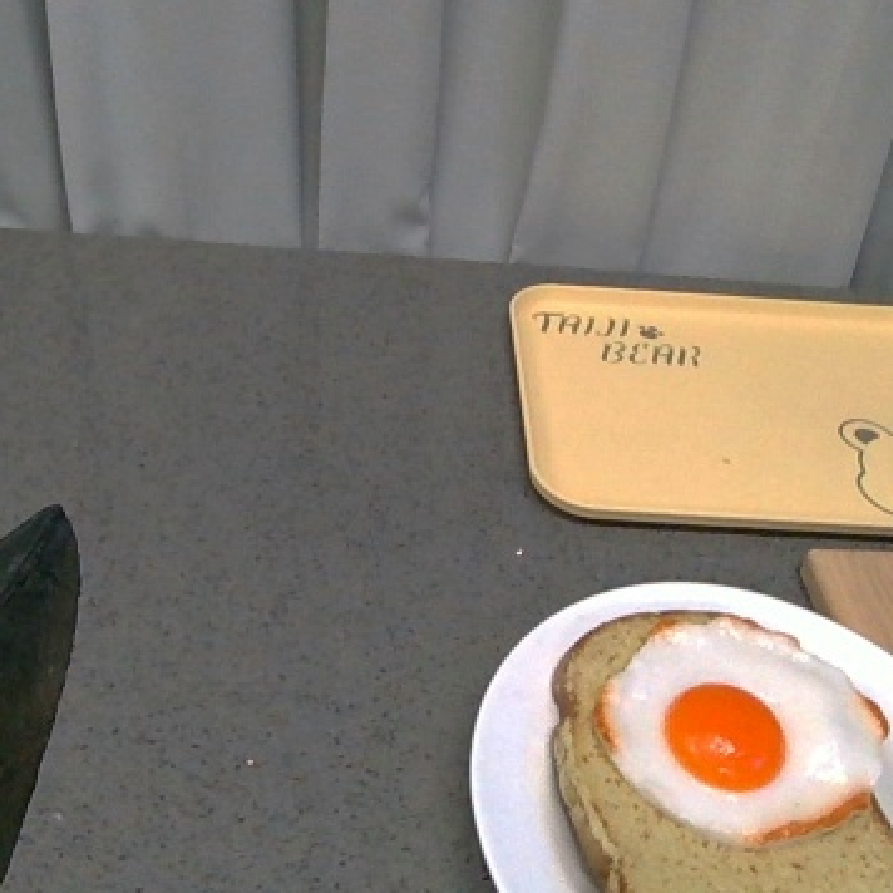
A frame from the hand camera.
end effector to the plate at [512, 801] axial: 6in
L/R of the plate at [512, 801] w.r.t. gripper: right
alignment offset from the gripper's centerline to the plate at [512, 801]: right: 1in, down: 10in
